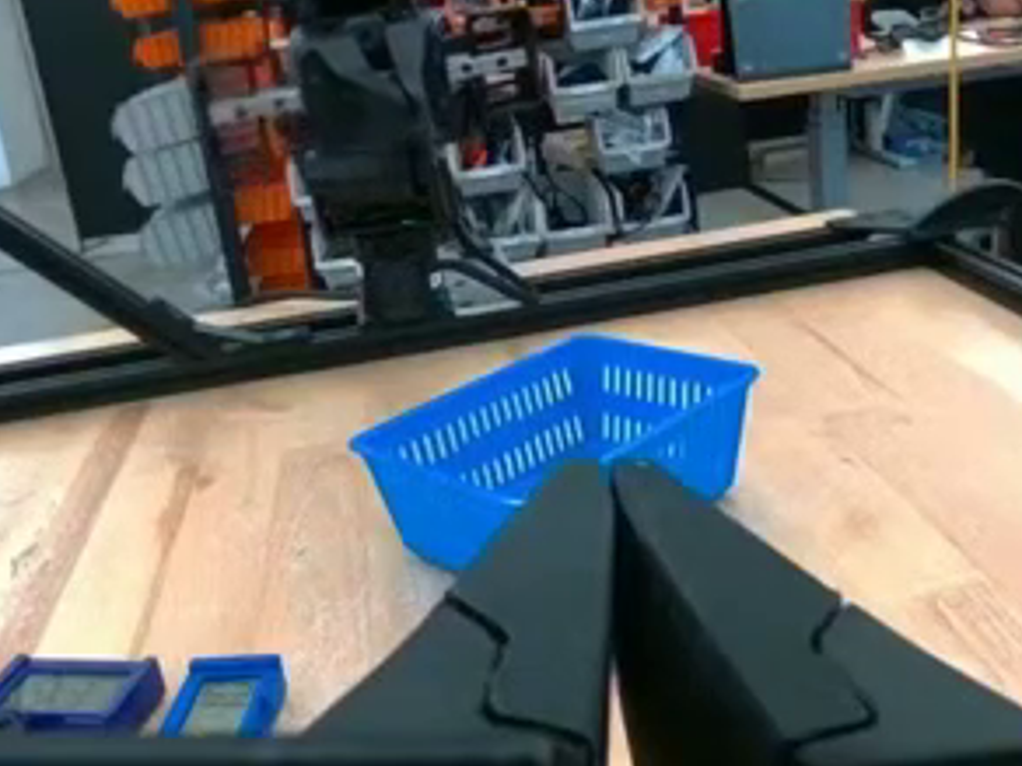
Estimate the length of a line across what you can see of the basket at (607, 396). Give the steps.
Physical size ≈ 16.3 cm
Edges: (378, 492), (745, 390)
Apparent size = √((745 − 378)² + (492 − 390)²) = 381 px
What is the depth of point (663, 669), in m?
0.079
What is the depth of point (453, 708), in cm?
6.1
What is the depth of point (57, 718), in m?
0.401
